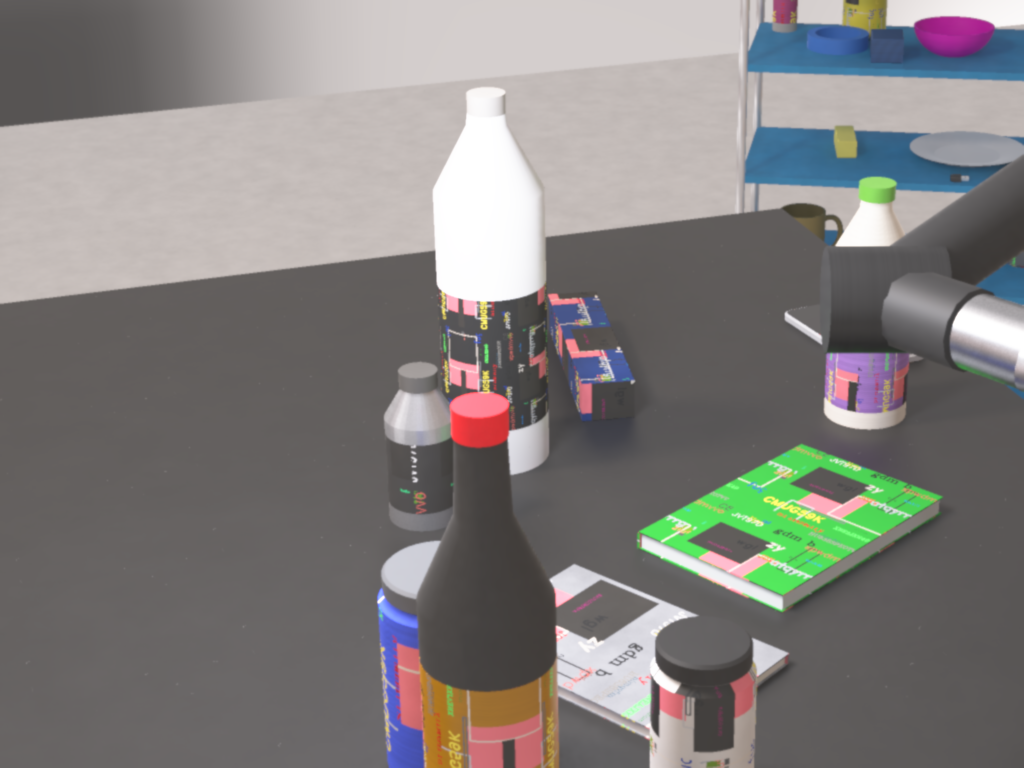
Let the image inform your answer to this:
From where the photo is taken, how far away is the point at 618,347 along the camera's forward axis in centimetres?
171.7

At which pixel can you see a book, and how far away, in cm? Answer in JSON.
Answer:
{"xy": [790, 526], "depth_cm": 145.5}

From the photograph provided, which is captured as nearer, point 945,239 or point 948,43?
point 945,239

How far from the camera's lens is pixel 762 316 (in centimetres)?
186.9

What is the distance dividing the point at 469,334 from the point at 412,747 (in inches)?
17.39

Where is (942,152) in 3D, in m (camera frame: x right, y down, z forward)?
(0.736, -0.396, 3.283)

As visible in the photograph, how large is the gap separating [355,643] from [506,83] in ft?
15.326

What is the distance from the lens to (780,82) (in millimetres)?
5823

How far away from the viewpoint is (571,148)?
527.8cm

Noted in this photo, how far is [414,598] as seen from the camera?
1128 mm

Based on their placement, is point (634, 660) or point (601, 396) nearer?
point (634, 660)

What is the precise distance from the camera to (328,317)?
74.52 inches

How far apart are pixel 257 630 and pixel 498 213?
37.0 centimetres

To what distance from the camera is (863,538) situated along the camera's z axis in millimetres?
1436

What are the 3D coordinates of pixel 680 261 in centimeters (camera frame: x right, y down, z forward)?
(17.6, -12.8, 200.9)

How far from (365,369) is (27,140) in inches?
155.68

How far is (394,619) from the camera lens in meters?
1.141

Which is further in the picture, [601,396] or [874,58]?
[874,58]
